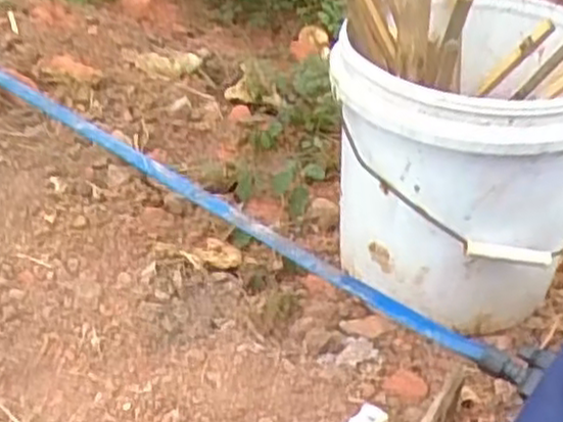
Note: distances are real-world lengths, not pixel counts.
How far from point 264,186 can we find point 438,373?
0.329m

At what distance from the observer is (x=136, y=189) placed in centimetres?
89.4

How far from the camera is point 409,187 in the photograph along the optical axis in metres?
0.666

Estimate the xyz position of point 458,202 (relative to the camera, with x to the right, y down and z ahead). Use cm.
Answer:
(15.1, -0.7, 65.3)

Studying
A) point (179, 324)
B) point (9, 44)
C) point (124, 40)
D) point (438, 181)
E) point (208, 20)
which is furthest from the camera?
point (208, 20)

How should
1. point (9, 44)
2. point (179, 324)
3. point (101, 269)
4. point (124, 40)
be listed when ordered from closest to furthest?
1. point (179, 324)
2. point (101, 269)
3. point (9, 44)
4. point (124, 40)

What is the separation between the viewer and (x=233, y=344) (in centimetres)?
71.0

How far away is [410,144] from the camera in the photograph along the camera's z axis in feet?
2.090

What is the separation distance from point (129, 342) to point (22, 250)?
17.7 cm

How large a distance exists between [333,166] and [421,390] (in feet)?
1.274

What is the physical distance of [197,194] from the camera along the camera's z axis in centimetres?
75.7

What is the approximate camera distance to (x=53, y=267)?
788 millimetres

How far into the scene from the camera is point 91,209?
34.00 inches

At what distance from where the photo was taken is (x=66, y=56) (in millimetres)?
1100

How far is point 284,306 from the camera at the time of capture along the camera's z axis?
755mm

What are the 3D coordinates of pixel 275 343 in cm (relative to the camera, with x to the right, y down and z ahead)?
(-0.6, 12.4, 71.5)

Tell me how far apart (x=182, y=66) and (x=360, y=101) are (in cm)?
52.0

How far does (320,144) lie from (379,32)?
0.798 ft

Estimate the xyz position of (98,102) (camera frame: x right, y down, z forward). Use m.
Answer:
(-0.240, -0.142, 1.023)

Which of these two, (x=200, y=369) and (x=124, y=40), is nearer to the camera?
(x=200, y=369)

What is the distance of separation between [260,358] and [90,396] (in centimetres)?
15.1

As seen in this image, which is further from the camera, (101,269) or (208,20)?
(208,20)

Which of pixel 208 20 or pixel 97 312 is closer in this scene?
pixel 97 312
